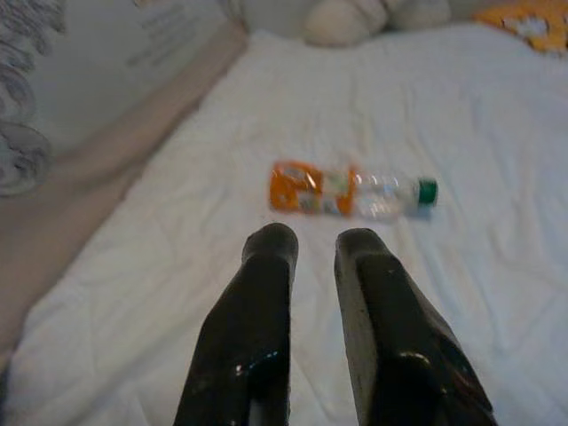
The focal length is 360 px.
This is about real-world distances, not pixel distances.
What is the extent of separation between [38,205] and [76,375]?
194 millimetres

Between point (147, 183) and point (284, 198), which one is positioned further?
point (147, 183)

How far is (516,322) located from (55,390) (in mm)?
383

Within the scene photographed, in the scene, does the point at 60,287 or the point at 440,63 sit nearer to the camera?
the point at 60,287

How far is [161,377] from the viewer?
297 mm

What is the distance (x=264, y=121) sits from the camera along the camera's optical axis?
0.652 metres

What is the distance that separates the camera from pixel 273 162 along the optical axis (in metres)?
0.531

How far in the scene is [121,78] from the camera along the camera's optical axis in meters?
0.555

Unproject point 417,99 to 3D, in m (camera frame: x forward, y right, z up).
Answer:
(0.674, 0.244, 0.212)

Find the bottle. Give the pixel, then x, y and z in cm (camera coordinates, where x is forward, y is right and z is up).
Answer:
[350, 193], at (40.2, 7.0, 2.2)

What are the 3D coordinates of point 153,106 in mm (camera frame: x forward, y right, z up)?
(620, -228, 183)

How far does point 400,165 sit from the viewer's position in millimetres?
498

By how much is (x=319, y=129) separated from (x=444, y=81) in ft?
1.083

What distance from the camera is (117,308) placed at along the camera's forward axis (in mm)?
342

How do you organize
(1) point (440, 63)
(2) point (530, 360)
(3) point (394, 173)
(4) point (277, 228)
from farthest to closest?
(1) point (440, 63) > (3) point (394, 173) > (2) point (530, 360) > (4) point (277, 228)

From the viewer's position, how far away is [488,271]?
0.342m

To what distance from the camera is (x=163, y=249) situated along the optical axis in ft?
1.307

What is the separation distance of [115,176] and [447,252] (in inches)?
16.99
